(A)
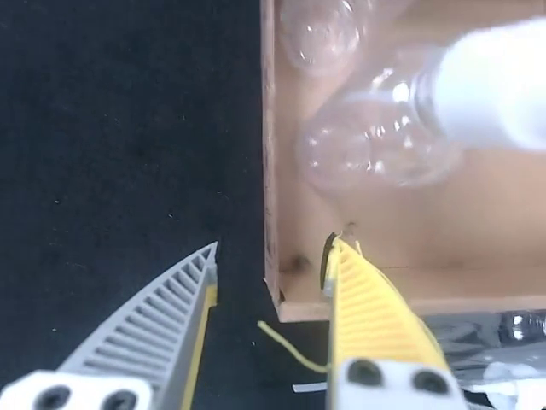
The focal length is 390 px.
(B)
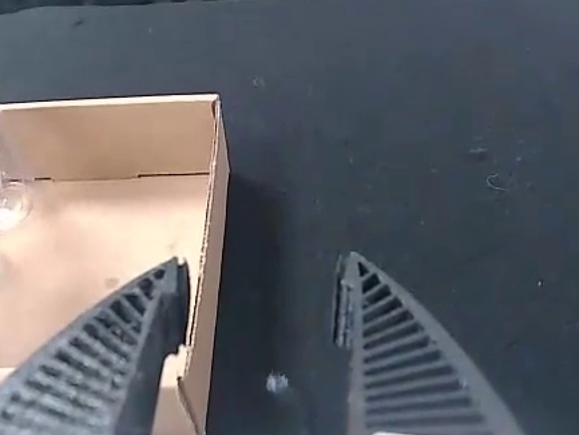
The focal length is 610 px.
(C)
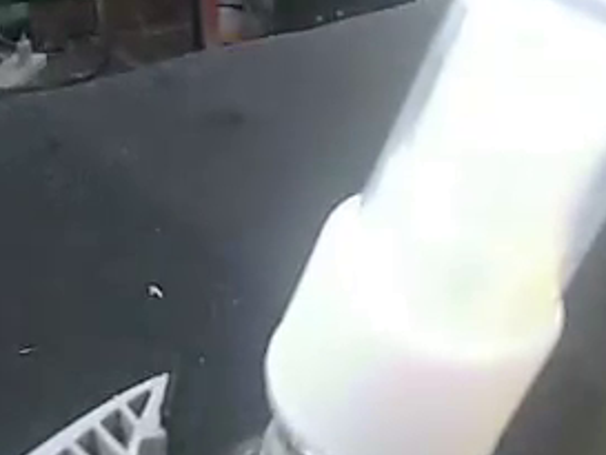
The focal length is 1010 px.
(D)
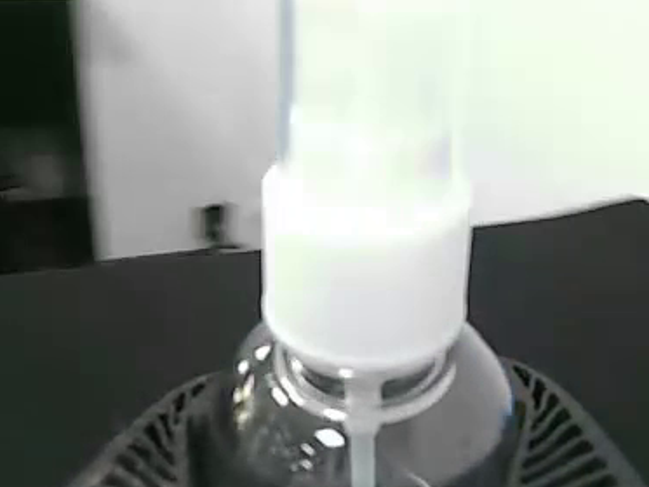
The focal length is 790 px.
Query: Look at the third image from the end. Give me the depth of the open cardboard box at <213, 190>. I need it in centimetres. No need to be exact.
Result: 25
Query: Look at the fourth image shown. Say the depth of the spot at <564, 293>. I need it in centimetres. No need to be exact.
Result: 46
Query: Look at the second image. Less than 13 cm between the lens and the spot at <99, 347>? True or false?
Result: True.
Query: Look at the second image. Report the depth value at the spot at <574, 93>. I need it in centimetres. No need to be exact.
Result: 33
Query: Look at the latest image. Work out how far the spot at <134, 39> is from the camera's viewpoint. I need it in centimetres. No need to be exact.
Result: 158
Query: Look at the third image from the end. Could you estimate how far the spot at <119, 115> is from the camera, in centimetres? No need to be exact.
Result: 28
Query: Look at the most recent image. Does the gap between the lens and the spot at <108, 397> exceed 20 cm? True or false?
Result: True.
